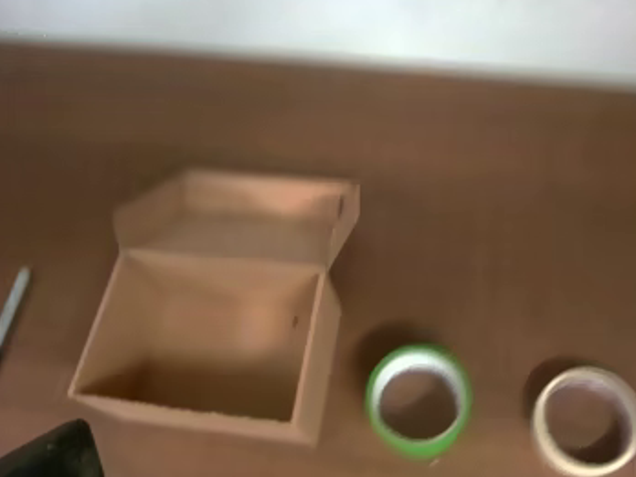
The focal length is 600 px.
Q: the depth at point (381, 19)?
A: Relative to the camera, point (381, 19) sits at a depth of 68.5 centimetres.
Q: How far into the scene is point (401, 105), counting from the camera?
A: In camera coordinates, point (401, 105) has a depth of 71.6 centimetres.
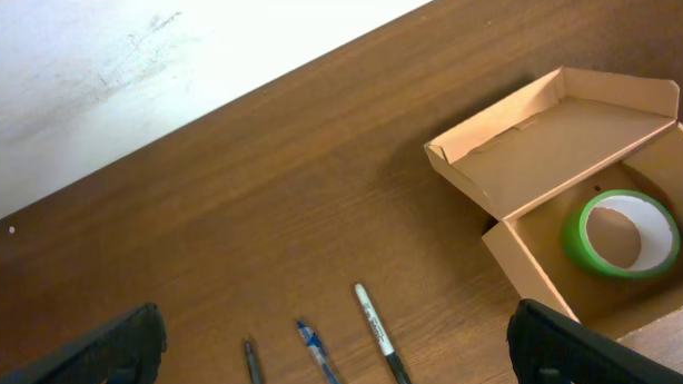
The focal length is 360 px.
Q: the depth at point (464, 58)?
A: Relative to the camera, point (464, 58) sits at a depth of 50.9 centimetres.
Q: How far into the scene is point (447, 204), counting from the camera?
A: In camera coordinates, point (447, 204) has a depth of 45.7 centimetres.
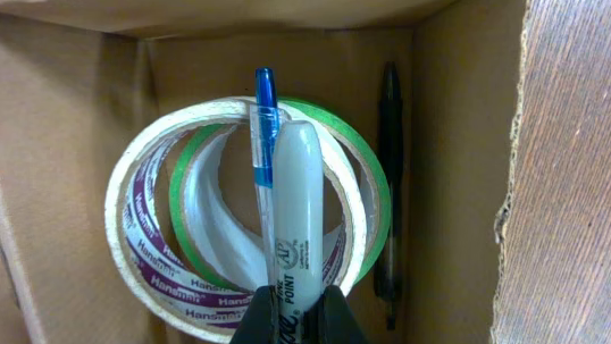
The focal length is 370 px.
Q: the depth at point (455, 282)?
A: Relative to the camera, point (455, 282) sits at a depth of 12.9 centimetres.
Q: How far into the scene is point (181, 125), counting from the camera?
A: In camera coordinates, point (181, 125) has a depth of 11.5 centimetres.
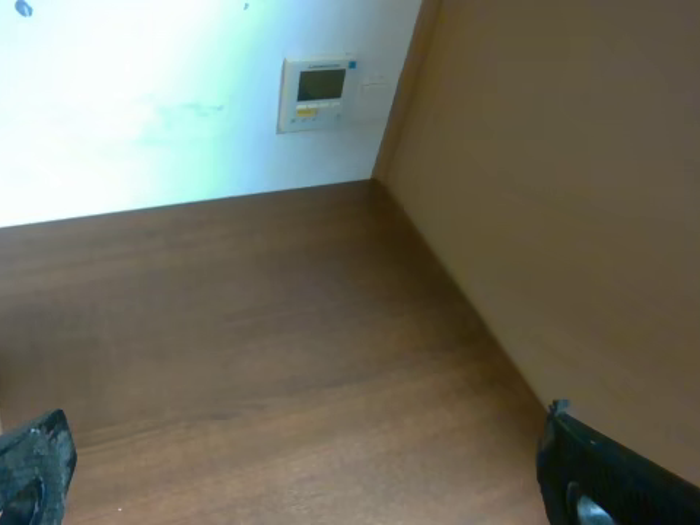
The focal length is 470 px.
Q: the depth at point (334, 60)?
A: Relative to the camera, point (334, 60) sits at a depth of 75.4 centimetres.
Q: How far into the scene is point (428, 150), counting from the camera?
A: In camera coordinates, point (428, 150) has a depth of 84.5 centimetres.
